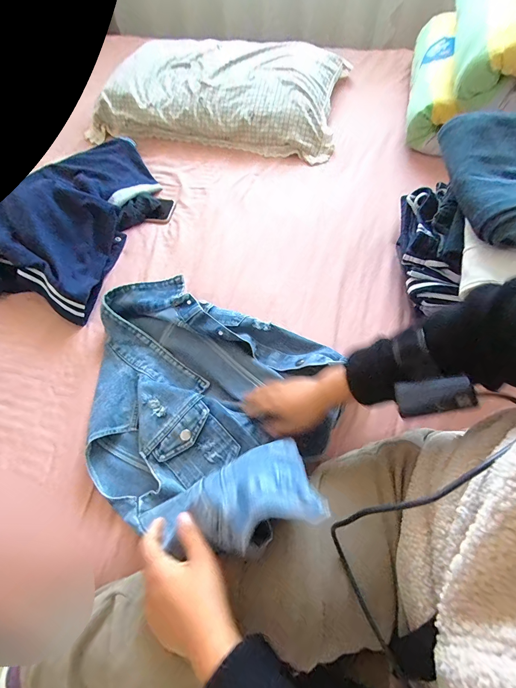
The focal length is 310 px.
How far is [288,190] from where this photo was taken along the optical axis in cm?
80.5

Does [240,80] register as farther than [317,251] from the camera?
Yes

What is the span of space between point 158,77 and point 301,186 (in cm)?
55.7

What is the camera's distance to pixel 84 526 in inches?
18.30

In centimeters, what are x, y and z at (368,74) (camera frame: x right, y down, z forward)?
(37.0, -89.7, 103.1)

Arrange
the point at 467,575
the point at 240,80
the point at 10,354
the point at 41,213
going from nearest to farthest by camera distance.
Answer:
the point at 467,575 → the point at 10,354 → the point at 41,213 → the point at 240,80

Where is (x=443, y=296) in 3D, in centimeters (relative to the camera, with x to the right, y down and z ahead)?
(31.4, -8.0, 52.2)

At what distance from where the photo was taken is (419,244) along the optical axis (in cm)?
54.7

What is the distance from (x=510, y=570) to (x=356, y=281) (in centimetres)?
59.4

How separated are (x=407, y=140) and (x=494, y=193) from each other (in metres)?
0.555

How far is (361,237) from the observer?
0.740 meters

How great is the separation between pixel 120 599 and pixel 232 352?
0.365 meters

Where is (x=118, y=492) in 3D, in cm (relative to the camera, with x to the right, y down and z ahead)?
(-21.6, 22.9, 47.6)

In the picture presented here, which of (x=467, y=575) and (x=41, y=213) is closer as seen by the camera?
(x=467, y=575)

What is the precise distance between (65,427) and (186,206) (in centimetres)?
58.5

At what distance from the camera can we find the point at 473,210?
448mm

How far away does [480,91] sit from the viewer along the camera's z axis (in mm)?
680

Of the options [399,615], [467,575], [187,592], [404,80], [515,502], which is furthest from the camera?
[404,80]

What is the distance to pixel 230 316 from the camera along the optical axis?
580 millimetres

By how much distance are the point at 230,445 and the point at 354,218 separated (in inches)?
24.05

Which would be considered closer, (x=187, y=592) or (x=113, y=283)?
(x=187, y=592)

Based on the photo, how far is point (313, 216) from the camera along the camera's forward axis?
764 millimetres

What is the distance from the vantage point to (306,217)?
761 mm
